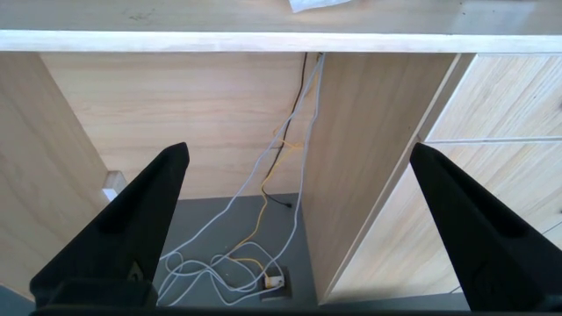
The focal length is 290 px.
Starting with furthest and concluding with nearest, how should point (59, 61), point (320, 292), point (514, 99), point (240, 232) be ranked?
point (240, 232) → point (320, 292) → point (59, 61) → point (514, 99)

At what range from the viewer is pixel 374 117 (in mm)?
538

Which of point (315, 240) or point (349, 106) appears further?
point (315, 240)

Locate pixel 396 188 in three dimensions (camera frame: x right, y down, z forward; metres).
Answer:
(0.184, 0.036, 0.476)

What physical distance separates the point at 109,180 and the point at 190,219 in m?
0.334

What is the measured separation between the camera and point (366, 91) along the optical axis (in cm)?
56.4

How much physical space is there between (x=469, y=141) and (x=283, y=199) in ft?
3.118

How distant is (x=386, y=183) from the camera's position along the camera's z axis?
49.5 cm

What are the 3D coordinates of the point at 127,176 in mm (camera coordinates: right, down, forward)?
(-584, 40, 1112)

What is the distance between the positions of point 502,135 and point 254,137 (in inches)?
30.08

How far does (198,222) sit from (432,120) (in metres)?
1.016

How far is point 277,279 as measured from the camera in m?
1.064

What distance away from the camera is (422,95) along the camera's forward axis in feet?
1.290

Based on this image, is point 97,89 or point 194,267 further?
point 194,267

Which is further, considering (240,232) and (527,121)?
(240,232)

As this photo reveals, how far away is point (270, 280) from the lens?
1061 mm

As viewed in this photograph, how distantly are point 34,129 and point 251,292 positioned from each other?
0.801 m

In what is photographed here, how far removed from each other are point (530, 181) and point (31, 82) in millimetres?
1032

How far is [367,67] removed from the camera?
1.826 feet

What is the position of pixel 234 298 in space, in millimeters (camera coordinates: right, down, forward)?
(-168, 458, 1028)

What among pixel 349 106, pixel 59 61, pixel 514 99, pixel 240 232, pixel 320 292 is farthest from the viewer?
pixel 240 232

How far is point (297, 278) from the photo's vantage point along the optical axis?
107.3 cm

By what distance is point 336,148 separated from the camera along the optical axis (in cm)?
74.9
